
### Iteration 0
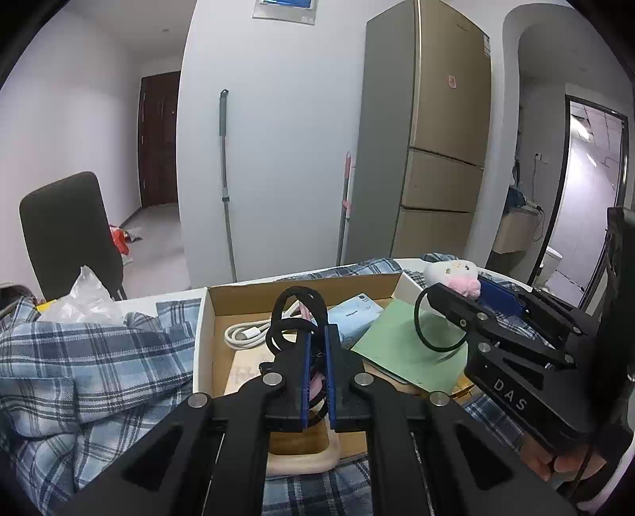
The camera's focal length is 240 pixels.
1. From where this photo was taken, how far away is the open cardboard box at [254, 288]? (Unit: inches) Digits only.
9.8
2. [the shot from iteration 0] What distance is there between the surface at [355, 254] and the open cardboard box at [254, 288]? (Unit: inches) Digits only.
47.1

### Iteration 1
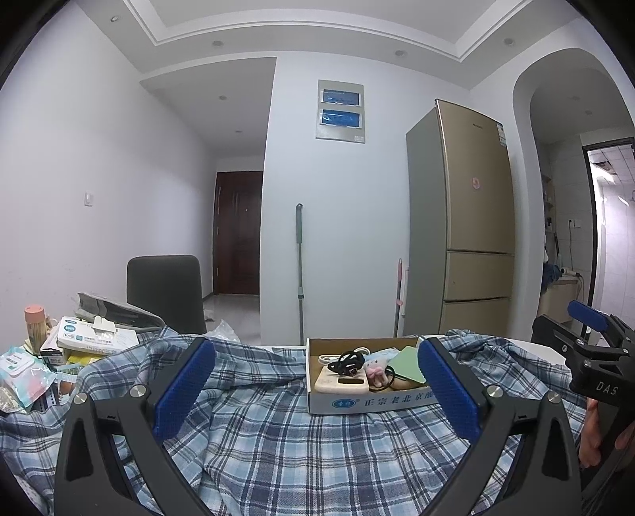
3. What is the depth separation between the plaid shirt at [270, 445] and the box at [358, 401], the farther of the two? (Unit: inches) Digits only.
2.5
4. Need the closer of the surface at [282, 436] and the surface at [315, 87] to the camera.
surface at [282, 436]
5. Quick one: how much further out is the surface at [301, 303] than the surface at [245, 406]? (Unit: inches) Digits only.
46.7
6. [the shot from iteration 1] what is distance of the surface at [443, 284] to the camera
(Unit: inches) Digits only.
43.1
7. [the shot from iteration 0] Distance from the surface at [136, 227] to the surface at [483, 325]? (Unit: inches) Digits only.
134.5
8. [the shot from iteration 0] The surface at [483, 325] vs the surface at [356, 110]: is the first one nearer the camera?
yes
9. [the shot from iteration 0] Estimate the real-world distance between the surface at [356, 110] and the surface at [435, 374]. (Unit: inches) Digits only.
53.4
